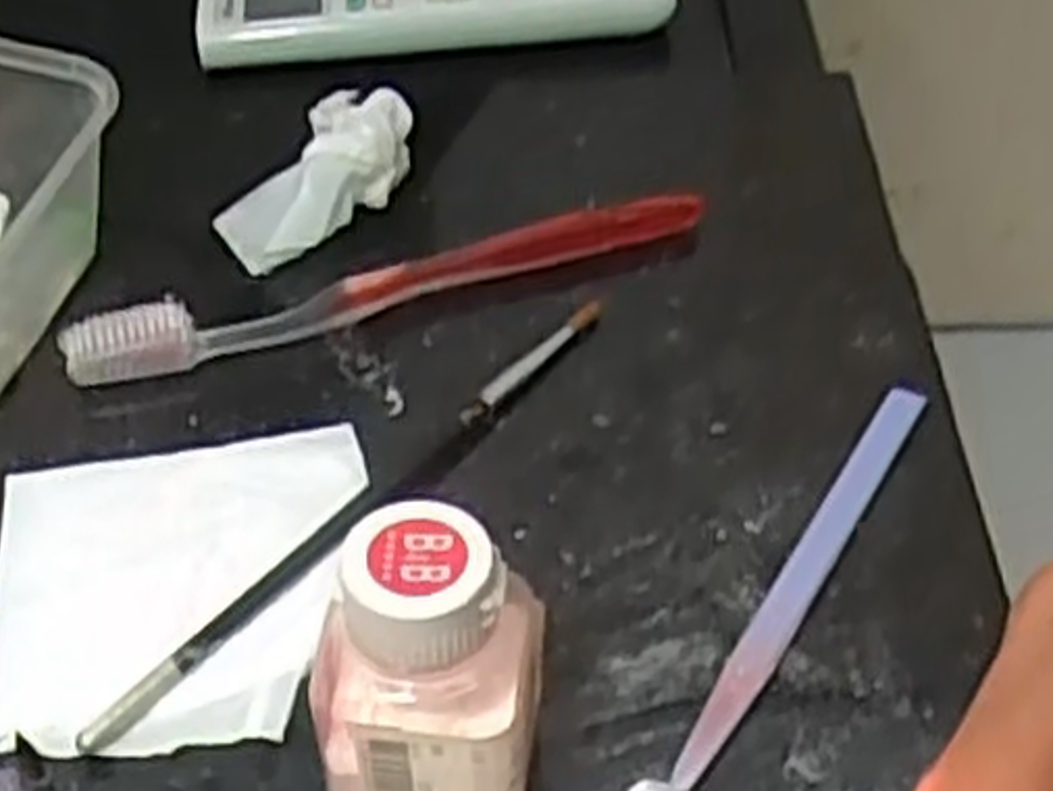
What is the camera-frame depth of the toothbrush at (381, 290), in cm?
43.7
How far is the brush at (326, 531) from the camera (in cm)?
38.2
